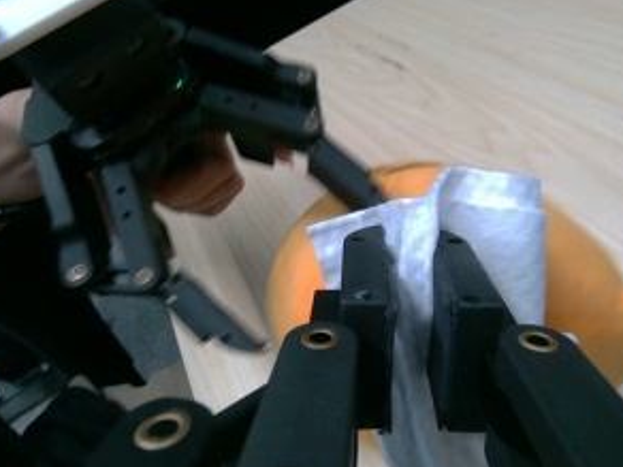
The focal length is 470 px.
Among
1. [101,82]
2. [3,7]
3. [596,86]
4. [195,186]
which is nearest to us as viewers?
[3,7]

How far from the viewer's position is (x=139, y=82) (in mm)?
182

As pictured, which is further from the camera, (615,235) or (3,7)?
(615,235)

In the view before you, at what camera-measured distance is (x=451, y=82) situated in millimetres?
371

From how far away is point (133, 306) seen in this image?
140.5 cm

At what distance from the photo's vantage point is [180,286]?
16.2 cm

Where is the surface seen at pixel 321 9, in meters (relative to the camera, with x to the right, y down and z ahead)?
(0.014, -0.295, 0.608)

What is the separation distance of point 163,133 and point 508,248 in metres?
0.14

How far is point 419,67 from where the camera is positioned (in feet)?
1.33

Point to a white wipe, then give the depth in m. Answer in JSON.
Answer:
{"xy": [485, 224], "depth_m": 0.107}

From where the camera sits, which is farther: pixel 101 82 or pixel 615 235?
pixel 615 235

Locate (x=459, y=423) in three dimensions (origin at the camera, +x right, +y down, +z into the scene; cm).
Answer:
(2.4, 3.1, 7.4)

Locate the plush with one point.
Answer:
(587, 295)

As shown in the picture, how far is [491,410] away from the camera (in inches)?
2.71

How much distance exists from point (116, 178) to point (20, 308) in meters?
0.34

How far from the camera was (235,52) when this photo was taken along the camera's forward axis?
0.610 ft

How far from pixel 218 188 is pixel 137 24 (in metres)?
0.08

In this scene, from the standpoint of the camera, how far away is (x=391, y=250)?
0.325ft

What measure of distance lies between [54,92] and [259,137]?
0.07 metres
